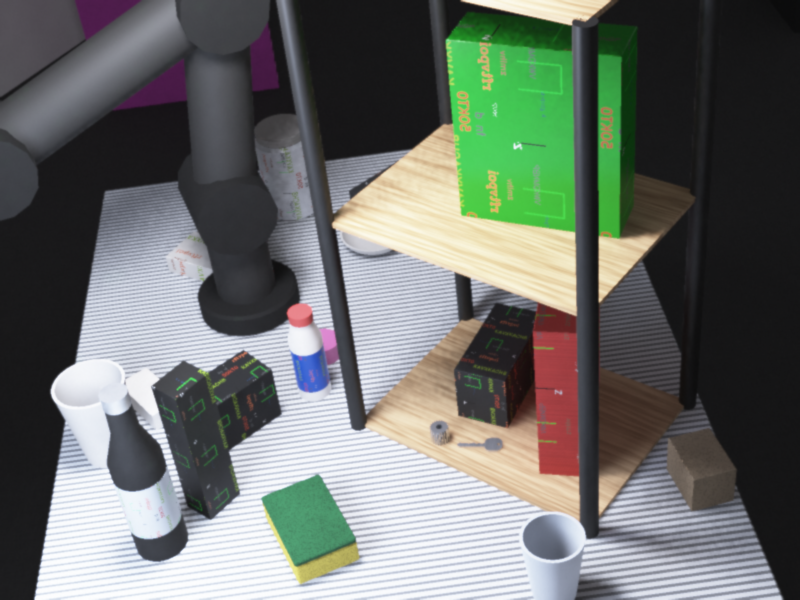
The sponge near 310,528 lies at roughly 1.36 meters from the camera.
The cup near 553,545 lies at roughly 1.30 meters from the camera.
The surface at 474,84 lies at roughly 1.21 meters from the camera.
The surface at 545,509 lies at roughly 1.39 meters from the camera.
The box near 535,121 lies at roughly 1.21 meters from the camera.
